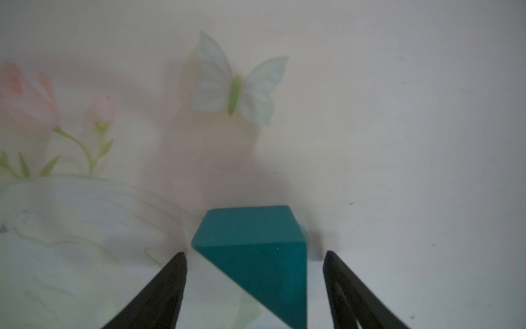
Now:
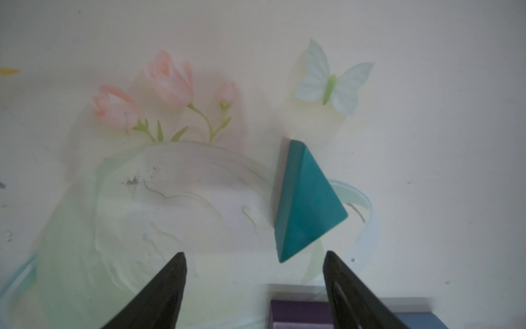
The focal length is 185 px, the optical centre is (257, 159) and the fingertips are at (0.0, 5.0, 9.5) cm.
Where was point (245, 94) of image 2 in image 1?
[126, 109]
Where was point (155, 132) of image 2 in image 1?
[18, 166]
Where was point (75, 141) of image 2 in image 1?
out of view
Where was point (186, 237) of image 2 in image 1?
[81, 291]
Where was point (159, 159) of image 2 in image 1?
[29, 200]
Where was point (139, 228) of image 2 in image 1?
[20, 283]
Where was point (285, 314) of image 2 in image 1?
out of view
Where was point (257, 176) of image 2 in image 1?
[158, 211]
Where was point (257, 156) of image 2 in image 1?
[154, 185]
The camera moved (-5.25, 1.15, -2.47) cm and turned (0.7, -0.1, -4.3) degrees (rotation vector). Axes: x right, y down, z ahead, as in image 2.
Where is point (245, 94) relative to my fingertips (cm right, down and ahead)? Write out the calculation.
Same point in image 1: (126, 109)
Lens distortion: small
With the camera's turn undone = (126, 109) rotated by (-0.7, 0.1, 4.3) degrees = (131, 102)
Disparity in x = 131 - 245 = -114 px
Pixels from centre = 131 - 257 = -126 px
Depth = (focal length · move right - pixels from centre · move ahead) / disparity = (185 · (-5.25) - (-126) · (-2.47)) / (-114) = (-971.25 - 311.22) / (-114) = -1282.47 / (-114) = 11.2 cm
Right of the camera ≈ -0.7 cm
Down from the camera ≈ -3.7 cm
Offset = (right, down, depth) - fingertips = (-0.7, -3.7, 11.2) - (0.0, 5.0, 9.5) = (-0.7, -8.7, 1.7) cm
Would closing now pinch that exact spot? no
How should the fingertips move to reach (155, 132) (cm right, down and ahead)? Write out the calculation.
Same point in image 1: (18, 166)
Lens distortion: small
With the camera's turn undone = (18, 166) rotated by (-0.7, 0.1, 4.3) degrees = (19, 150)
Disparity in x = 19 - 155 = -136 px
Pixels from centre = 19 - 257 = -238 px
Depth = (focal length · move right - pixels from centre · move ahead) / disparity = (185 · (-5.25) - (-238) · (-2.47)) / (-136) = (-971.25 - 587.86) / (-136) = -1559.11 / (-136) = 11.5 cm
Right of the camera = (x - centre x) · depth / focal length = (155 - 257) · 11.5 / 185 = -6.3 cm
Down from the camera = (y - centre y) · depth / focal length = (132 - 159) · 11.5 / 185 = -1.7 cm
Offset = (right, down, depth) - fingertips = (-6.3, -1.7, 11.5) - (0.0, 5.0, 9.5) = (-6.3, -6.7, 2.0) cm
Would closing now pinch that exact spot? no
